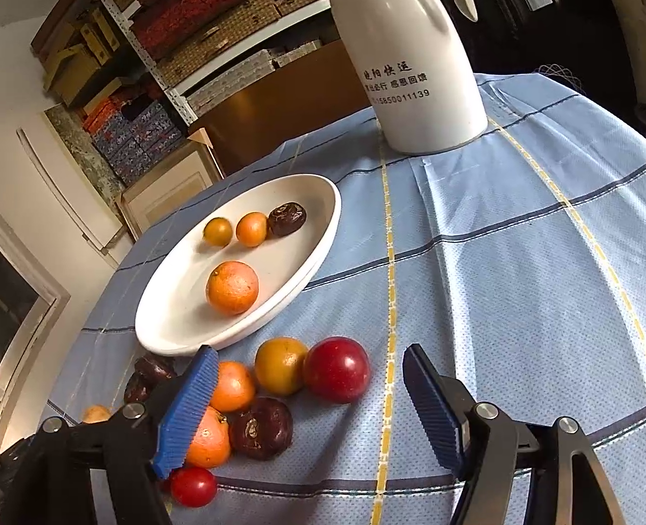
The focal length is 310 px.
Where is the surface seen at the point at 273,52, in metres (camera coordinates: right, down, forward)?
(-0.186, -0.830, 1.000)

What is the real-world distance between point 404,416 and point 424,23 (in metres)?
0.342

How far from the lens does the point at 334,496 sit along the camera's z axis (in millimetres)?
124

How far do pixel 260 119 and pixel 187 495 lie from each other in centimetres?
119.5

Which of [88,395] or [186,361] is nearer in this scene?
[186,361]

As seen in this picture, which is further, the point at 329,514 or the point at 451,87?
the point at 451,87

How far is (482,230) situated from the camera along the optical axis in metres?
0.212

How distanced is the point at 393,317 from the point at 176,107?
131.6 cm

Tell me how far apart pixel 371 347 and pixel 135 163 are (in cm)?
161.9

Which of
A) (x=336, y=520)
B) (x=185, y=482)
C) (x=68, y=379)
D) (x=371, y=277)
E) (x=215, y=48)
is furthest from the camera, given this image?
(x=215, y=48)

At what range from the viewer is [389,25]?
24.0 cm

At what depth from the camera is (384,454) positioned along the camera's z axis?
13.5 centimetres

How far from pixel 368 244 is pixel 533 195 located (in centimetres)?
15.2

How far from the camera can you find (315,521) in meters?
0.118

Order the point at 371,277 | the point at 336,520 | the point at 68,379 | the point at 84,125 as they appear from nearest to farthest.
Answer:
the point at 336,520 → the point at 371,277 → the point at 68,379 → the point at 84,125

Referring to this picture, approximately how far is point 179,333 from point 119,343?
0.172 metres

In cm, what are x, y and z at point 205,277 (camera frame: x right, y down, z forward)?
(-13.9, 1.7, 34.8)

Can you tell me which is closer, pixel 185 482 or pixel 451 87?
pixel 185 482

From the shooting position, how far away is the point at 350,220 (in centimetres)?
30.3

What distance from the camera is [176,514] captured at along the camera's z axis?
14.4cm

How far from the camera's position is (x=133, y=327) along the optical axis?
0.367 m

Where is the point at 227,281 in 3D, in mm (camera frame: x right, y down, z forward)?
(-77, 15, 240)

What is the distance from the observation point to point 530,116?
278 mm
